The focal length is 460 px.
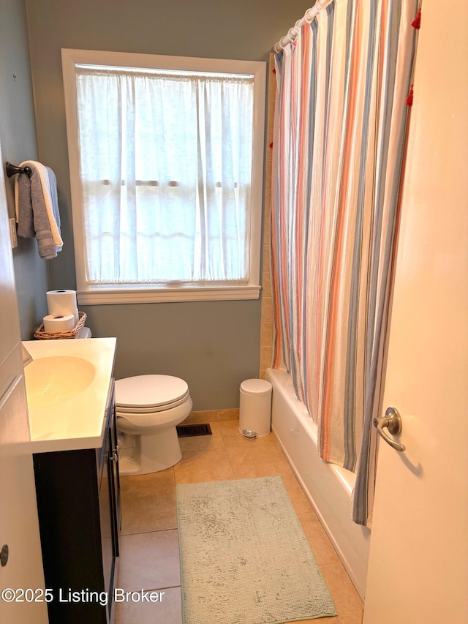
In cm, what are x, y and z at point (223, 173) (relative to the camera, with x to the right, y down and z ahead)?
(-6, -83, 273)

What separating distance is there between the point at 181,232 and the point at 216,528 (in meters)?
1.63

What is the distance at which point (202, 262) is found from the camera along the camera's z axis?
2824mm

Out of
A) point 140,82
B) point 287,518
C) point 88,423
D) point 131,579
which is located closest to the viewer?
point 88,423

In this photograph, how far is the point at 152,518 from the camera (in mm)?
2133

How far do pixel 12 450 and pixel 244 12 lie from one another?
2638 mm

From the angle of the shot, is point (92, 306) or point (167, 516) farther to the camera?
point (92, 306)

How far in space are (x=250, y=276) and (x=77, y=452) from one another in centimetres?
195

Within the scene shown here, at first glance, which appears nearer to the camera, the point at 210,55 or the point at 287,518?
the point at 287,518

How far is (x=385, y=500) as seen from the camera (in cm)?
117

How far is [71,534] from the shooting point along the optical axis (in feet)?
3.75

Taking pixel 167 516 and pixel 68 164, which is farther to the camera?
pixel 68 164

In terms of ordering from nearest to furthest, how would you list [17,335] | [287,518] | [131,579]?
[17,335]
[131,579]
[287,518]

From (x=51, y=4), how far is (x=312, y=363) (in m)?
2.24

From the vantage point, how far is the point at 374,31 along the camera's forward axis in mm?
1463

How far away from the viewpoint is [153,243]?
2732 millimetres

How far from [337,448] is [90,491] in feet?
3.68

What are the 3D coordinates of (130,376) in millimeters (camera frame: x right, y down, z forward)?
(-652, 405, 2883)

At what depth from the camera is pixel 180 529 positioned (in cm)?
206

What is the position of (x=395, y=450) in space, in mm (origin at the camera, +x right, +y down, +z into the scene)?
(387, 332, 1095)

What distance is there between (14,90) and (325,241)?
5.05 feet

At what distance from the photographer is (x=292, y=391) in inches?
104

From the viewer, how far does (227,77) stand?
2.62 metres
